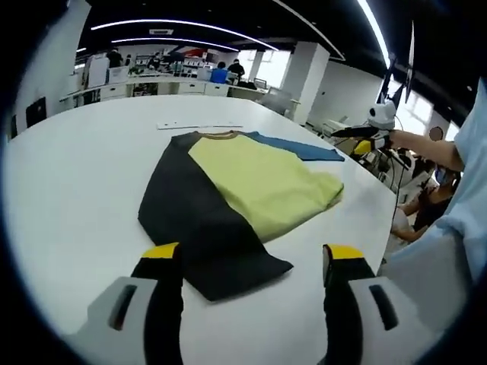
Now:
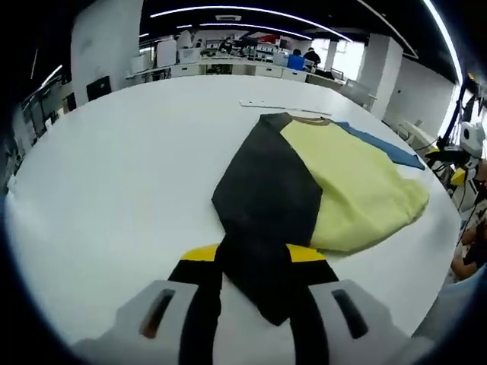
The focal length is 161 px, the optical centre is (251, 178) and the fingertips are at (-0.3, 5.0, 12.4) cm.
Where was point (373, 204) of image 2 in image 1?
[274, 202]
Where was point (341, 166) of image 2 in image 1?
[243, 174]
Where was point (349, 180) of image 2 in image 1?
[250, 185]
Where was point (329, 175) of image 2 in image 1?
[230, 184]
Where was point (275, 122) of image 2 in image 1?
[185, 142]
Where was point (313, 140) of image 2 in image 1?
[219, 154]
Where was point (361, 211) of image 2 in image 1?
[261, 210]
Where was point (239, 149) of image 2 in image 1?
[154, 171]
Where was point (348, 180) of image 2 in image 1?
[249, 185]
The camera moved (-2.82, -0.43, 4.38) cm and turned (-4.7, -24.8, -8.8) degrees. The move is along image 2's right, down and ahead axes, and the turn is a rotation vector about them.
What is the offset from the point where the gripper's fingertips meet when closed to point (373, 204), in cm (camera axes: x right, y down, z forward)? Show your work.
In image 1: (274, 202)
Lens distortion: too large to triangulate
Depth ≈ 16.3 cm
Right of the camera ≈ 15.9 cm
Down from the camera ≈ 3.4 cm
Offset = (right, down, depth) - fingertips = (15.9, 3.4, 16.3) - (-0.3, 5.0, 12.4) = (16.2, -1.6, 3.9) cm
Between the fingers? no
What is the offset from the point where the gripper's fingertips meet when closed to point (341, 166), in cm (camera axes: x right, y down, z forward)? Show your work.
In image 1: (243, 174)
Lens distortion: too large to triangulate
Depth ≈ 21.8 cm
Right of the camera ≈ 13.7 cm
Down from the camera ≈ -1.8 cm
Offset = (right, down, depth) - fingertips = (13.7, -1.8, 21.8) - (-0.3, 5.0, 12.4) = (14.0, -6.8, 9.4) cm
Between the fingers? no
